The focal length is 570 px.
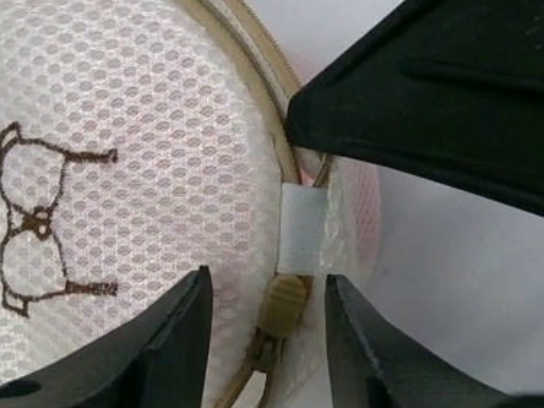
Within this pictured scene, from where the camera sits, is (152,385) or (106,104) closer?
(152,385)

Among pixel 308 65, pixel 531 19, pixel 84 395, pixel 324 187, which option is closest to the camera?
pixel 84 395

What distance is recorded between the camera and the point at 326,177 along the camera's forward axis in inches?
6.11

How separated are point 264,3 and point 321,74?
21.7 cm

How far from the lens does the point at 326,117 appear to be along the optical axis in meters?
0.145

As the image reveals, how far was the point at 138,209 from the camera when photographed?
16.2 cm

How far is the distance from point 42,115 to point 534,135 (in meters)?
0.132

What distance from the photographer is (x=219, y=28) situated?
0.511 feet

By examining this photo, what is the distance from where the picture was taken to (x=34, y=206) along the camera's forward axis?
6.64 inches

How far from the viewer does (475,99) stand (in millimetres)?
124

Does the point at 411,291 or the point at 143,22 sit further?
the point at 411,291

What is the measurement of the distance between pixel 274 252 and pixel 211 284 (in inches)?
0.80

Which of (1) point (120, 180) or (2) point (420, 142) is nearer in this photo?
(2) point (420, 142)

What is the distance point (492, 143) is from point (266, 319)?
7.3cm

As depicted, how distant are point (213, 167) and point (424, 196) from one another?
17.8cm

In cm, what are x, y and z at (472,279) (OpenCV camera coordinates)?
(10.5, 4.0, 29.2)

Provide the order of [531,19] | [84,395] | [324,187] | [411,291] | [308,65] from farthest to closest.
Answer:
[308,65], [411,291], [324,187], [531,19], [84,395]

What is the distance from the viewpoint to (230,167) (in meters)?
0.155

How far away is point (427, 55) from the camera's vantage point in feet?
0.419

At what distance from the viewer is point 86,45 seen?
6.38 inches

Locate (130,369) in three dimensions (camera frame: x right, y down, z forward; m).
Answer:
(-0.021, 0.024, 0.083)

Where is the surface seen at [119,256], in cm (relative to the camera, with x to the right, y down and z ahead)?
(-4.4, 1.5, 16.3)

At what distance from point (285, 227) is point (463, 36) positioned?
0.215 ft
